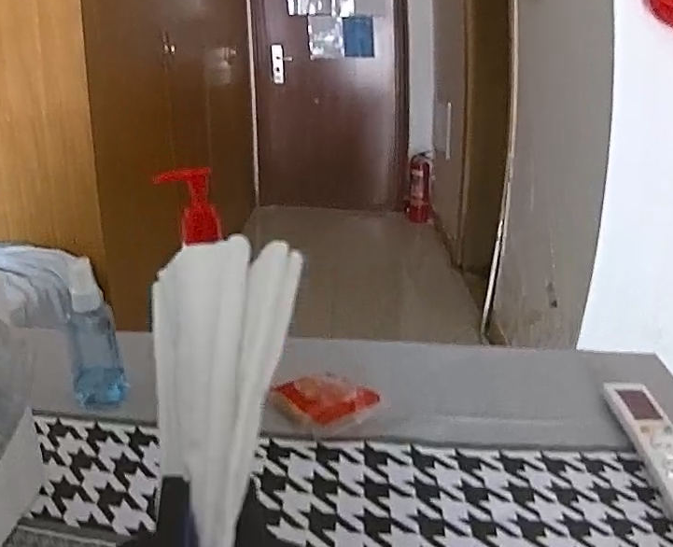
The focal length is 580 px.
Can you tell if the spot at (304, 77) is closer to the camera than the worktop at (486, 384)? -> No.
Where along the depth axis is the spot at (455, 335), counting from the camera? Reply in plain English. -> The camera is separated from the spot at (455, 335) by 2.28 m.
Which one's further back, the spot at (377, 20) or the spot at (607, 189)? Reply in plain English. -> Out of the spot at (377, 20) and the spot at (607, 189), the one further from the camera is the spot at (377, 20).
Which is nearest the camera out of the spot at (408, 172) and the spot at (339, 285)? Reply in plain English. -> Comparing the spot at (408, 172) and the spot at (339, 285), the smaller distance from the camera belongs to the spot at (339, 285).
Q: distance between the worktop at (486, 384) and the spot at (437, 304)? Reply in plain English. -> The estimated distance from the spot at (437, 304) to the worktop at (486, 384) is 2.06 m.
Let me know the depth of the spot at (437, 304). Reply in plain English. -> The spot at (437, 304) has a depth from the camera of 2.55 m.
